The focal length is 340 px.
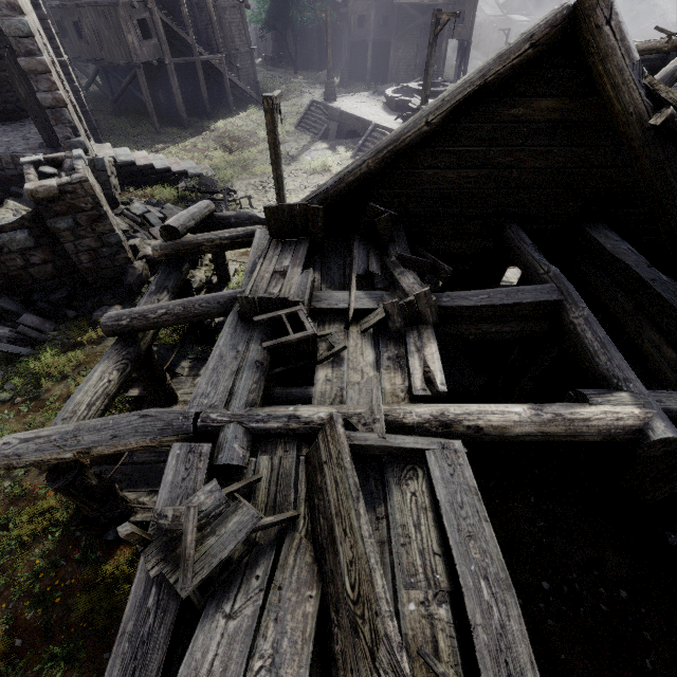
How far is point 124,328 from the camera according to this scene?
5465 millimetres

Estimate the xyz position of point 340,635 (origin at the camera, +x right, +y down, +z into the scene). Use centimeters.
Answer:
(1, 192, 219)

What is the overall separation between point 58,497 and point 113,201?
11.3m

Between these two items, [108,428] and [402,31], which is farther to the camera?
[402,31]

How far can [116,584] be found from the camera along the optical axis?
17.0 feet

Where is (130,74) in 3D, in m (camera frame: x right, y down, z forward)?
(-13.97, -17.74, 22.75)

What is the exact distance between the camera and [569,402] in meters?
3.92

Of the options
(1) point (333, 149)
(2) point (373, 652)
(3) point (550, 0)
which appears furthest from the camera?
(3) point (550, 0)

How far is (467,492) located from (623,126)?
5.24 meters

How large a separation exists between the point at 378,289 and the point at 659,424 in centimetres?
367

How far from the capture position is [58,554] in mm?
5477

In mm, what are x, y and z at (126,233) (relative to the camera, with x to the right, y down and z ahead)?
(-7812, -3877, 12469)

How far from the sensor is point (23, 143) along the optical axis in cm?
1655

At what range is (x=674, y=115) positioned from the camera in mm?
4023

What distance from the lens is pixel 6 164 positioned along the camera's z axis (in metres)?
11.4

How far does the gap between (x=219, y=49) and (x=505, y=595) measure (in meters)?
34.8

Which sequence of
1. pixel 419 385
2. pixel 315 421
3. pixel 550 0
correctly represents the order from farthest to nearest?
pixel 550 0 > pixel 419 385 > pixel 315 421

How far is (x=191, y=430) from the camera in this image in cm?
348

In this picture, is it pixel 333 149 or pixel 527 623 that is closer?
pixel 527 623

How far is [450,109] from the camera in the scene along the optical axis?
5.27m

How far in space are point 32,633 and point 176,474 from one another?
14.6 feet

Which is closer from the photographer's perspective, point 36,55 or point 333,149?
point 36,55

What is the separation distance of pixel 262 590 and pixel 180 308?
414 cm
